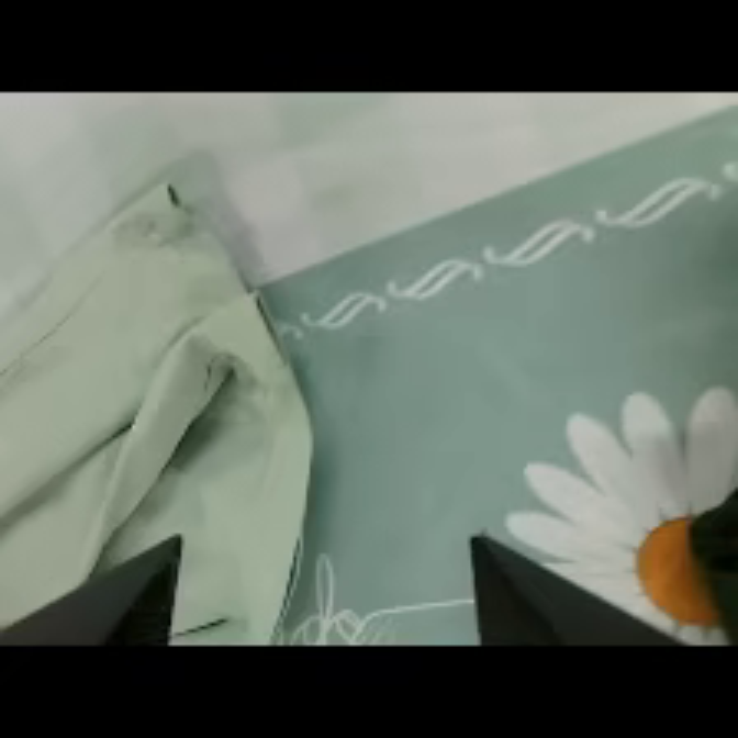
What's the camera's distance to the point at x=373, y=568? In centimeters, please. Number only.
29.5
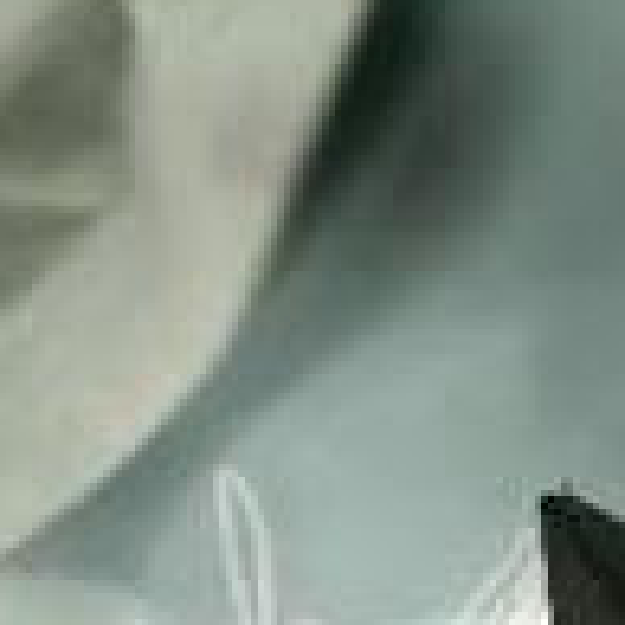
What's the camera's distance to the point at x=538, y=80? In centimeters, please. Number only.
16.8
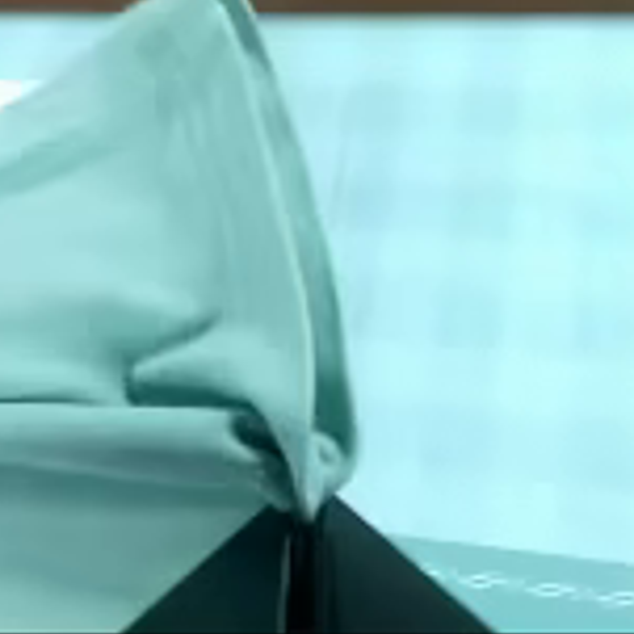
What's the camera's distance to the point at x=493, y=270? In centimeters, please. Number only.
60.6
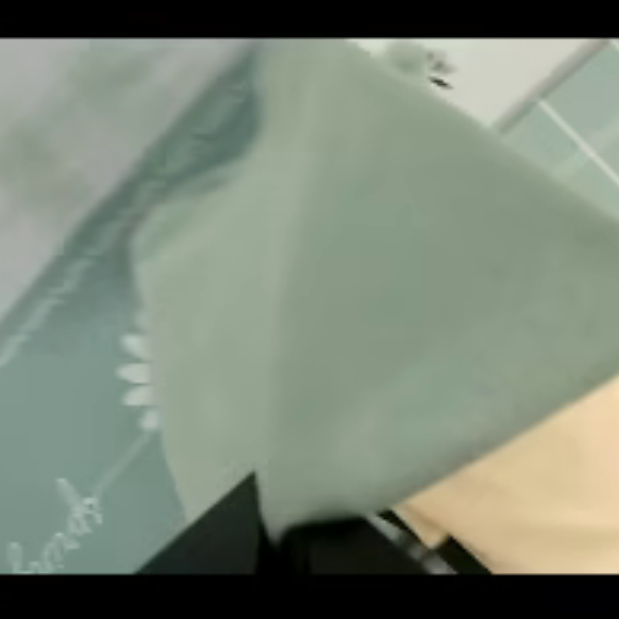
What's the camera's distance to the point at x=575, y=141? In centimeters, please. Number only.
48.3
